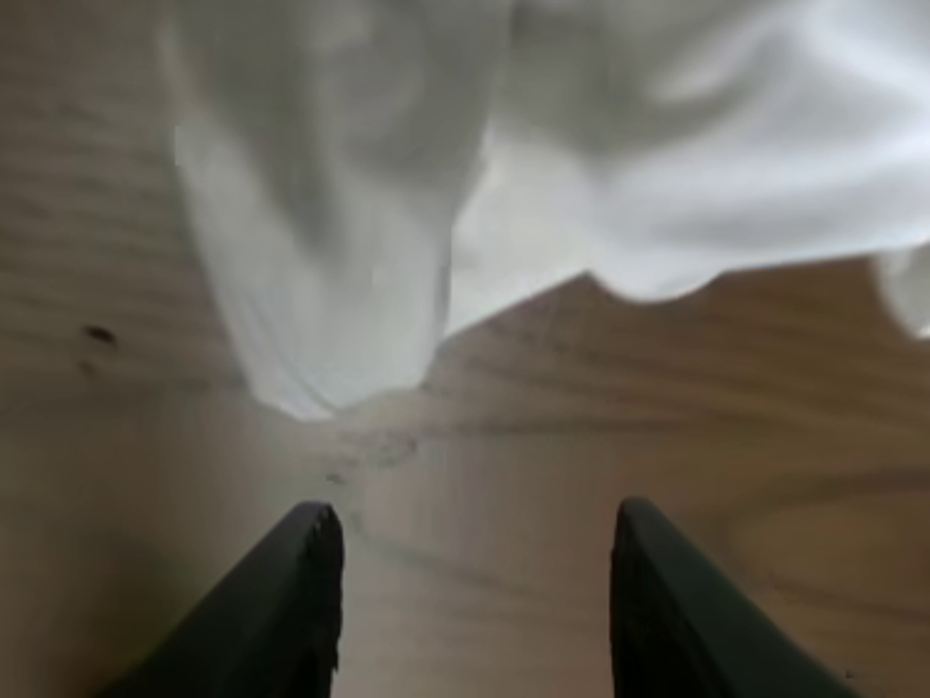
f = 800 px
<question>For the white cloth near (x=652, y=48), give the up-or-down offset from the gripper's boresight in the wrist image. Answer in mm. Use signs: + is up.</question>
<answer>45</answer>
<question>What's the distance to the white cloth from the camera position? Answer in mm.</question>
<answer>130</answer>
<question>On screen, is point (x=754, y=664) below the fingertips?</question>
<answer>yes</answer>
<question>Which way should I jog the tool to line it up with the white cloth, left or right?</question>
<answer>right</answer>
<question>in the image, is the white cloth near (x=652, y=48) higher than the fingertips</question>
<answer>yes</answer>
